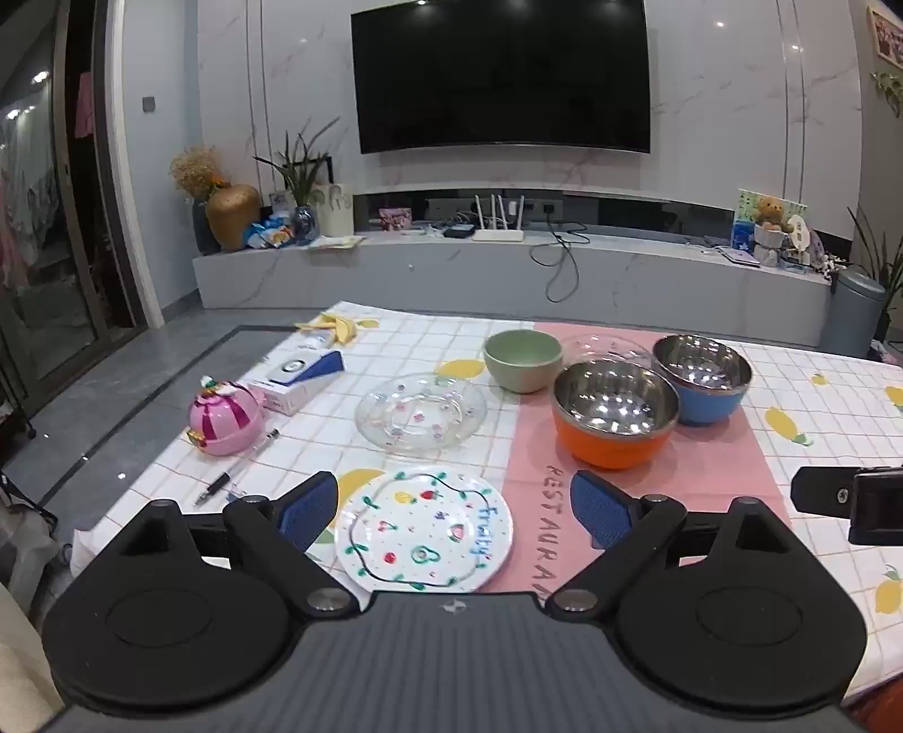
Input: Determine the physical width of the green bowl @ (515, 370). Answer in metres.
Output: 0.086 m.
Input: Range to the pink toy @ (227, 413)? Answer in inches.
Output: 15.8 in.
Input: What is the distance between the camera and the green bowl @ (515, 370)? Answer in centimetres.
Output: 45.6 cm.
